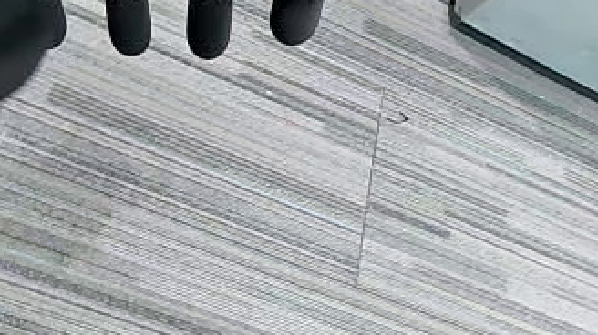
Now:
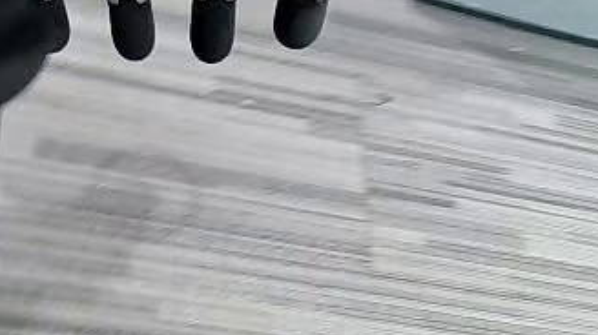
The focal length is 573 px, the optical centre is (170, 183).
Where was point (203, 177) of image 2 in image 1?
[209, 157]
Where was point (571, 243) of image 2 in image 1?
[551, 295]
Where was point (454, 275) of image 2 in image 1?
[434, 304]
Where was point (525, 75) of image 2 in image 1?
[543, 123]
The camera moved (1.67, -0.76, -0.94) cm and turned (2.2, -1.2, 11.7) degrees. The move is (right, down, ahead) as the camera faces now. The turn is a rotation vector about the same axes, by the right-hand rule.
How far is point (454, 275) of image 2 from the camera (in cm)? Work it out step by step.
In image 1: (434, 304)
Lens distortion: small
Corrected for the turn = (434, 304) rotated by (-2.2, 1.2, -11.7) degrees = (472, 270)
Shift in x = 472 - 454 = 18 px
Pixels from centre = 472 - 170 = 302 px
Depth = (focal length × move right - pixels from centre × move ahead) / shift = (573 × 1.67 - 302 × (-0.94)) / 18 = (956.91 - (-283.88)) / 18 = 1240.79 / 18 = 68.9 cm
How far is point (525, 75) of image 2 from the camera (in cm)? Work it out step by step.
In image 1: (543, 123)
Lens distortion: small
Corrected for the turn = (543, 123) rotated by (-2.2, 1.2, -11.7) degrees = (540, 68)
Shift in x = 540 - 525 = 15 px
Pixels from centre = 540 - 170 = 370 px
Depth = (focal length × move right - pixels from centre × move ahead) / shift = (573 × 1.67 - 370 × (-0.94)) / 15 = (956.91 - (-347.8)) / 15 = 1304.71 / 15 = 87.0 cm
